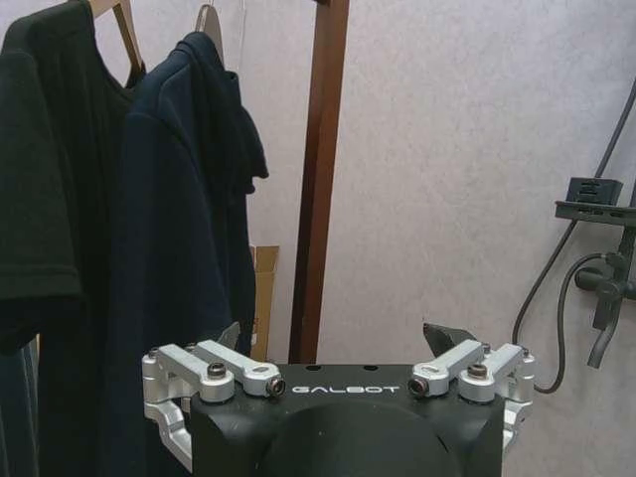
Which sits closer to the camera, the surface at <410, 208> or the surface at <610, 71>, in this frame?
the surface at <610, 71>
How far into the scene is the surface at <540, 177>, counting from the camera? No need to be exact.
roughly 1066 mm
Measured from the camera, is the surface at <492, 52> farther than the surface at <285, 34>?
no
